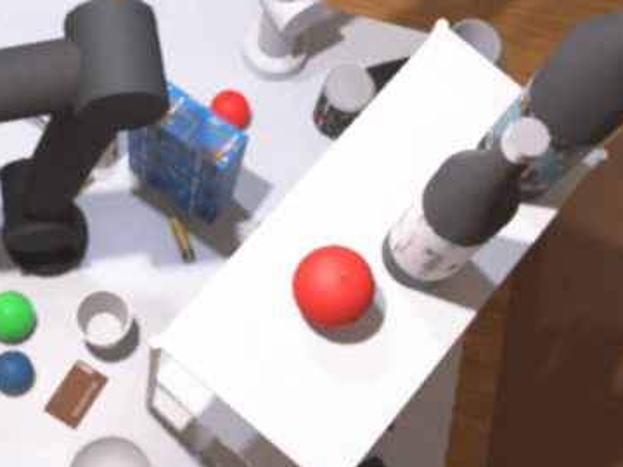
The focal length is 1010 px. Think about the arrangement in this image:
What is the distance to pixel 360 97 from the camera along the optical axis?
4.782ft

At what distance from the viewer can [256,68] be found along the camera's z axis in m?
1.538

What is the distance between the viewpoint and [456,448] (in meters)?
2.112

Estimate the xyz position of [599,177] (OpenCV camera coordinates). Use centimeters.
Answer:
(52.9, -10.2, 188.6)

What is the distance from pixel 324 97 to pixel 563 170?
556 millimetres

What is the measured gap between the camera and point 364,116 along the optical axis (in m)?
1.061

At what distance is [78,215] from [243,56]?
14.19 inches

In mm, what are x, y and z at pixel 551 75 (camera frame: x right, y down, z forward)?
(203, -134, 874)

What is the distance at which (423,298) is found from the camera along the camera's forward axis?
1011 millimetres

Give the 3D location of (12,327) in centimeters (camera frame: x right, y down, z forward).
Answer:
(-39.8, 12.6, 132.7)

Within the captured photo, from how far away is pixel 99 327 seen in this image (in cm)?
139.9

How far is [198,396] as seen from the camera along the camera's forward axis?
3.820 ft

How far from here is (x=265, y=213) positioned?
149.7 centimetres

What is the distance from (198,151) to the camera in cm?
126.5
